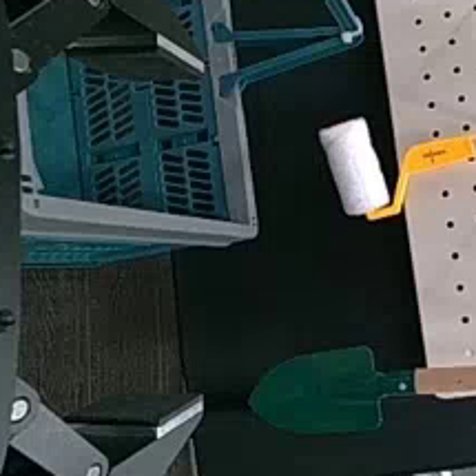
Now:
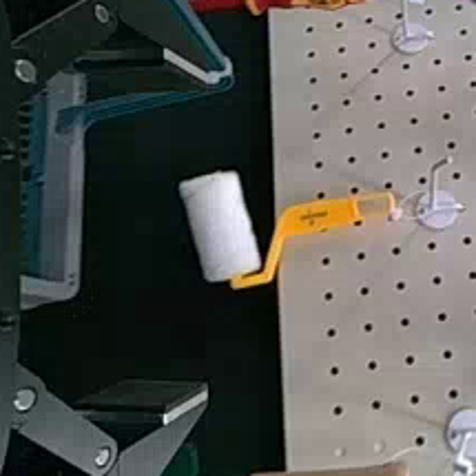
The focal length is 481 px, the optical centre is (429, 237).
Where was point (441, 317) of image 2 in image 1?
out of view
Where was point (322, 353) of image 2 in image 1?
[448, 273]
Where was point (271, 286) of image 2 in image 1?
[400, 217]
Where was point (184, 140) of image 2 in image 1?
[306, 88]
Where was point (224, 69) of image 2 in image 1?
[357, 29]
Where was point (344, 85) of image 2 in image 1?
[448, 24]
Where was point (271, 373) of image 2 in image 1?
[405, 289]
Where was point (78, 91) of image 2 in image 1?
[232, 58]
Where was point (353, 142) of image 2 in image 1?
[461, 81]
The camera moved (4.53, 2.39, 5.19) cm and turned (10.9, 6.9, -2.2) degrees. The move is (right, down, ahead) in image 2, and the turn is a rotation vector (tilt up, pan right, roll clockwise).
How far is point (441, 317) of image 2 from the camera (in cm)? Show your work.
Match in image 1: out of view, so can't triangulate
Depth by eye ≈ 37.5 cm
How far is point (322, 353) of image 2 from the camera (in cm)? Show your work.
Match in image 1: (448, 273)
Lens distortion: small
Corrected for the turn = (448, 273) rotated by (-10.9, -6.9, 2.2) degrees = (386, 367)
Parallax in x = 386 − 322 = 64 px
Pixels from centre = 386 − 429 = -43 px
Depth = (focal length × move right − pixels from centre × move ahead) / parallax = (481 × 4.53 − (-43) × 5.19) / 64 = (2178.93 − (-223.17)) / 64 = 2402.1 / 64 = 37.5 cm
